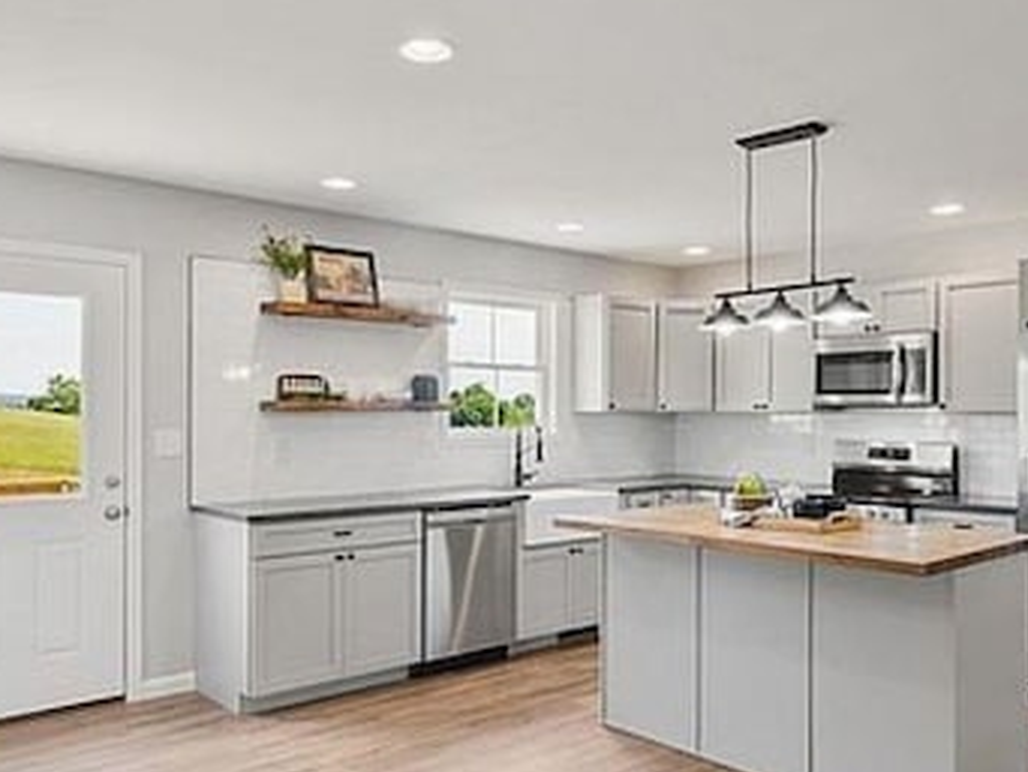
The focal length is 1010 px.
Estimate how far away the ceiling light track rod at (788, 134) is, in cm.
392.5
